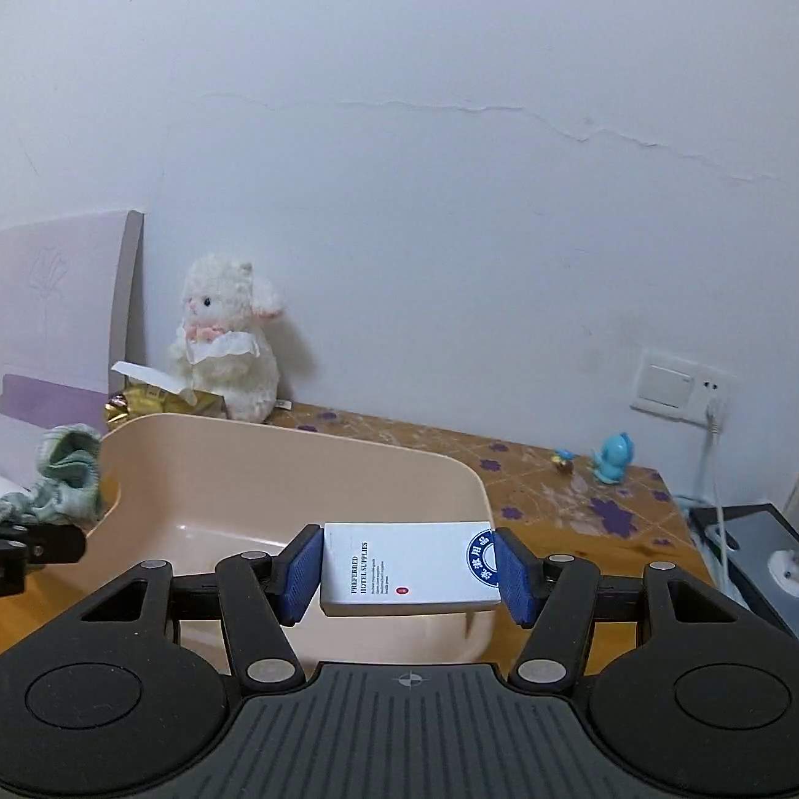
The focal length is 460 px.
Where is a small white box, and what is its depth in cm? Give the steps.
Position in the image: (380, 570)
Edges: (409, 523), (410, 614)
Size in the image = sqrt((410 - 409)^2 + (614 - 523)^2) = 91 px
Real size ≈ 2.6 cm
Distance = focal length * real size / size in the image = 460 * 2.6 / 91 = 13.1 cm
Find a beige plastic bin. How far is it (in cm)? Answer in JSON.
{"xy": [205, 489], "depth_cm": 38.3}
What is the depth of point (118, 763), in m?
0.033
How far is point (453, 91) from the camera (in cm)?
46.9
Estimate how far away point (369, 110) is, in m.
0.494
